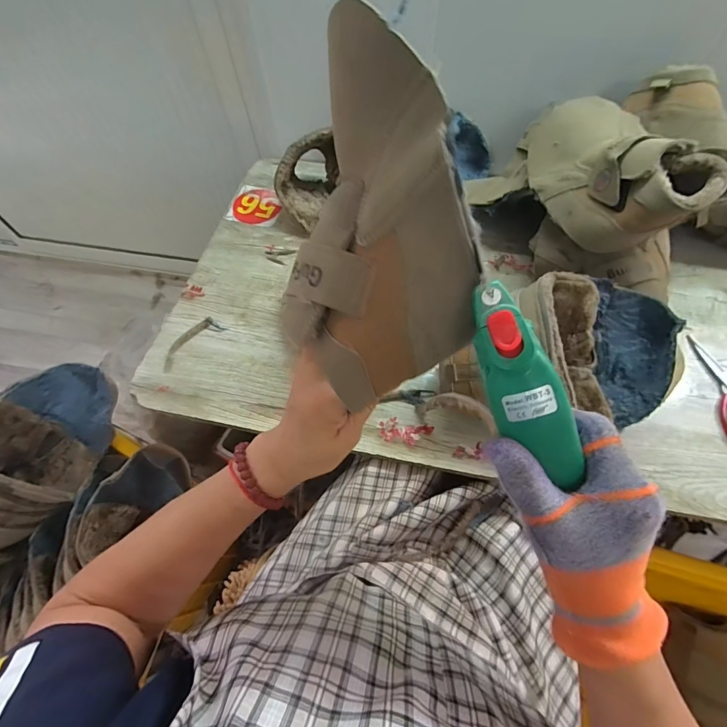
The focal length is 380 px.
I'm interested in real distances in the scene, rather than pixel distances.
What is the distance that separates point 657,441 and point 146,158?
2.240 meters

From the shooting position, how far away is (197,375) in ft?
1.823

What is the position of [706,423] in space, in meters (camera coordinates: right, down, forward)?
(0.461, 0.080, 0.512)

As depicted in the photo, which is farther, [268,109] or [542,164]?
[268,109]

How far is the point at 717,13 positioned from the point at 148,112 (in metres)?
2.006

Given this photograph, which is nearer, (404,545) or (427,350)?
(427,350)

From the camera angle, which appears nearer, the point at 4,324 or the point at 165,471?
the point at 165,471

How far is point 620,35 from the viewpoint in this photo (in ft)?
2.025

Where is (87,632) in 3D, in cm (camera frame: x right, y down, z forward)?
(-17.6, 17.1, 24.4)

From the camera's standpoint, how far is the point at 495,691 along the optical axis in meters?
0.283

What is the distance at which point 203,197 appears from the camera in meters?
2.084

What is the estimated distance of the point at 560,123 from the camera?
0.552m

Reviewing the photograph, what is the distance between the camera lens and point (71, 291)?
56.54 inches

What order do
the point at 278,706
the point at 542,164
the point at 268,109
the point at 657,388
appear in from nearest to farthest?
the point at 278,706
the point at 657,388
the point at 542,164
the point at 268,109

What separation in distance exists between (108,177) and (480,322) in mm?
2123

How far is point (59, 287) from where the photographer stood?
1.433 meters

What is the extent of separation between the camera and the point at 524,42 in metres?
0.671

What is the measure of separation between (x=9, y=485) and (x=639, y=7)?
1.228 metres

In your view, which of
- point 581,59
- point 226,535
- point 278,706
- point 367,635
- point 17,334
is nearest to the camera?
point 278,706

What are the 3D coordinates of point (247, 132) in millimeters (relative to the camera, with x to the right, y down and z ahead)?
(-266, -530, 854)

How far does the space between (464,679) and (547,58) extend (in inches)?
35.77

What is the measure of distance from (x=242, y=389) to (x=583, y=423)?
436 millimetres

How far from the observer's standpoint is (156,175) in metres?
1.886
